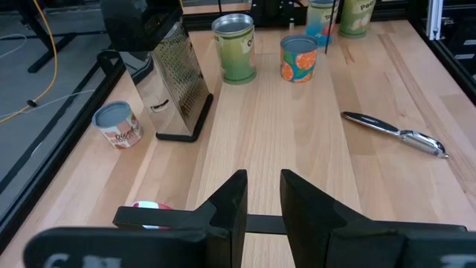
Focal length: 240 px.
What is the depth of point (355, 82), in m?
0.483
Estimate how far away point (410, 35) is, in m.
0.576
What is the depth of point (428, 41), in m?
0.554
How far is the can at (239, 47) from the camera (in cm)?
40.0
